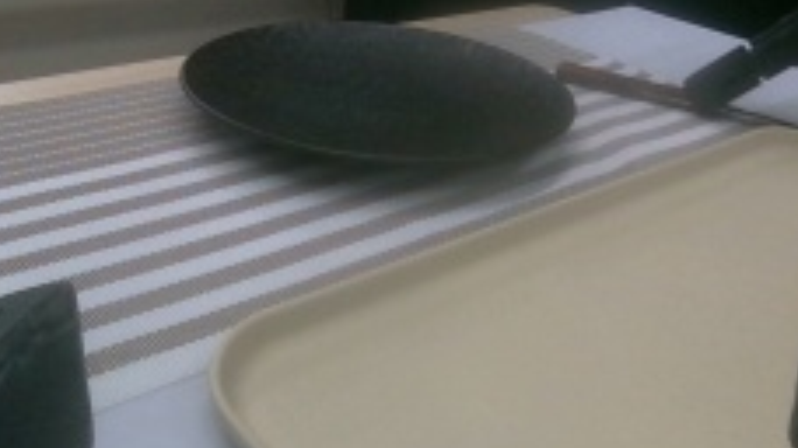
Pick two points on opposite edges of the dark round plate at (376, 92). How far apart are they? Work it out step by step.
True span: about 20.1 cm
Edge pixels: (187, 91), (565, 91)
Apparent span = 565 - 187 = 378 px
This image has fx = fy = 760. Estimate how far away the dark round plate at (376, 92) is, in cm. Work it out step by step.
Depth = focal length * true span / apparent span = 760 * 20.1 / 378 = 40.4 cm
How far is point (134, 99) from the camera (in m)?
0.410
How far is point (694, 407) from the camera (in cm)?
23.2
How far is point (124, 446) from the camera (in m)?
0.204
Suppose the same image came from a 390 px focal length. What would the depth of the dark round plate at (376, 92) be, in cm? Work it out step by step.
Depth = focal length * true span / apparent span = 390 * 20.1 / 378 = 20.7 cm
